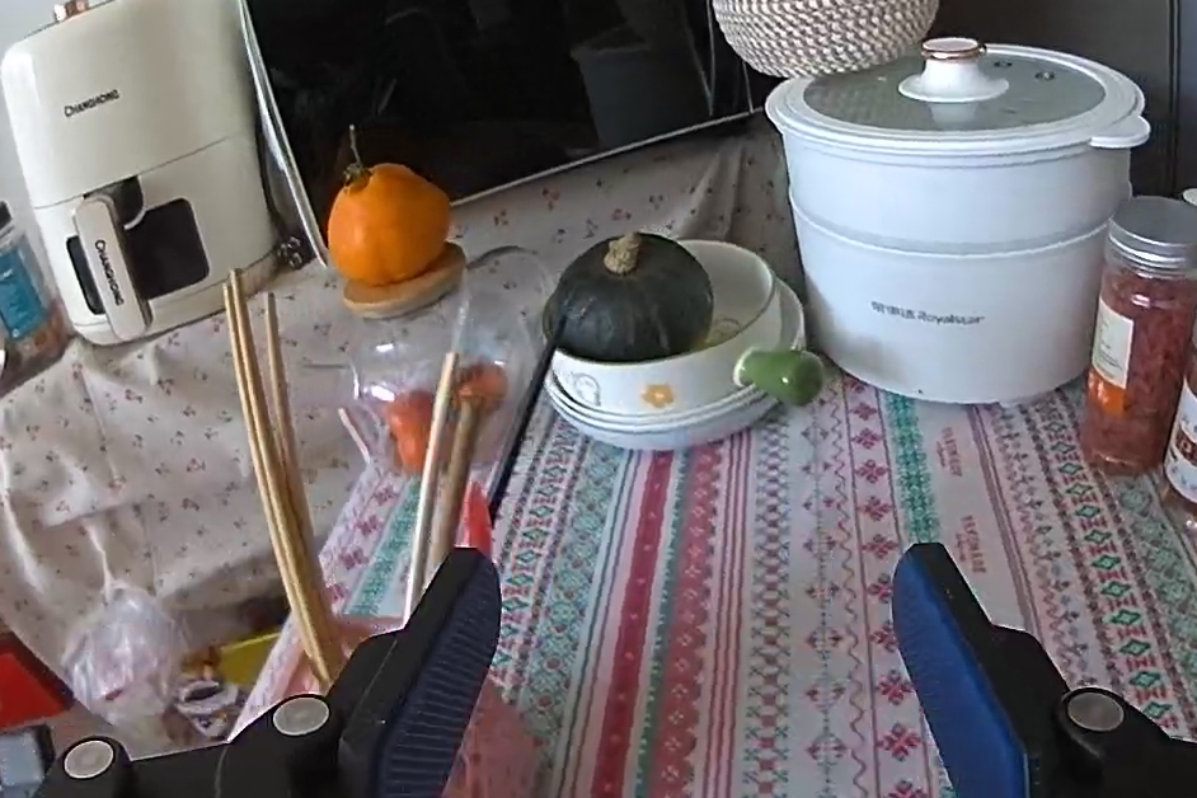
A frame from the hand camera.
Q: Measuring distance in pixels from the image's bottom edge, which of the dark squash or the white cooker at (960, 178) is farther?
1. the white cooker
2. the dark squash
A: 1.
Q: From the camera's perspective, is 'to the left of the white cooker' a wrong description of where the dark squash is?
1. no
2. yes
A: 1.
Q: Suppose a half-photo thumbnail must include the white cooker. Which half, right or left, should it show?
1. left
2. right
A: 2.
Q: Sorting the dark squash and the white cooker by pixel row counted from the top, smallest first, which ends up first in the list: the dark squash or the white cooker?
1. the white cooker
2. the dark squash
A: 1.
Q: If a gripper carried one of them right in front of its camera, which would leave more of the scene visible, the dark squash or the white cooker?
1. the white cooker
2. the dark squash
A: 2.
